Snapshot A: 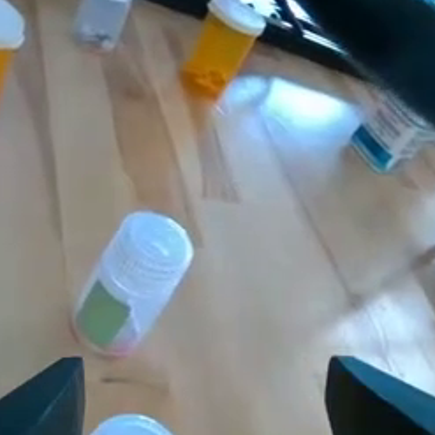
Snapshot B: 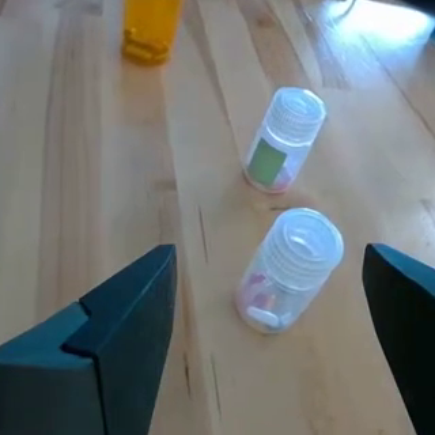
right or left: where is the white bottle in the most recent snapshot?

right

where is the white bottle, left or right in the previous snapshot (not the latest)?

left

